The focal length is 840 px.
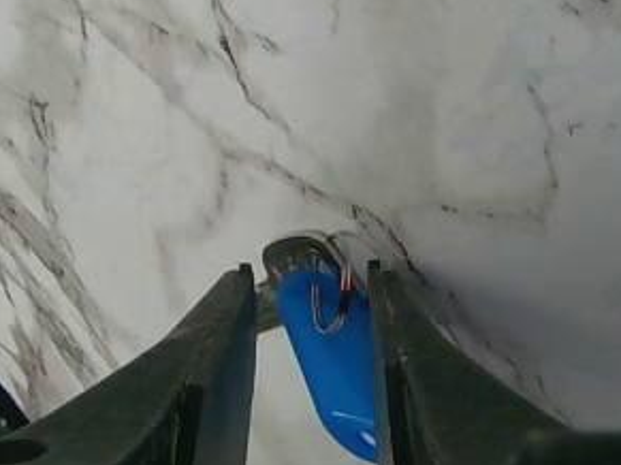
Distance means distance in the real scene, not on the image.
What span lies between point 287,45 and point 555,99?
47 millimetres

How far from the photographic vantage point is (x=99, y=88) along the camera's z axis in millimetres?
175

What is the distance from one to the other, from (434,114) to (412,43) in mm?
11

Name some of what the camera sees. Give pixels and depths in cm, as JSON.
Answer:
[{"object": "blue-capped key", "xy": [336, 376], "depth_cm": 16.3}]

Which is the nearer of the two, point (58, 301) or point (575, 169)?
point (575, 169)

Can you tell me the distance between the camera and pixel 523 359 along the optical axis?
14.3 cm

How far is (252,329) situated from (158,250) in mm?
56

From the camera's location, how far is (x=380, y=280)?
0.14 meters

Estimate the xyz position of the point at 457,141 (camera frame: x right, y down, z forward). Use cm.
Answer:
(2.3, -1.4, 12.7)

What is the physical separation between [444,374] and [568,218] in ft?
0.13

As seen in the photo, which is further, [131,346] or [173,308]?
[131,346]

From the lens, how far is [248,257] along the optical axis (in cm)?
17.4

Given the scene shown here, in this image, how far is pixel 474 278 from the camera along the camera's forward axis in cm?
13.9

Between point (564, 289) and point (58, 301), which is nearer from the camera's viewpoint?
point (564, 289)

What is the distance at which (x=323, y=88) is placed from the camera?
0.14m

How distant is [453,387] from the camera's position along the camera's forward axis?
92mm

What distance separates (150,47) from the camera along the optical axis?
15.9cm

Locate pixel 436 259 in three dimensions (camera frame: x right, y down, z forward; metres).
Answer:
(0.021, 0.004, 0.142)
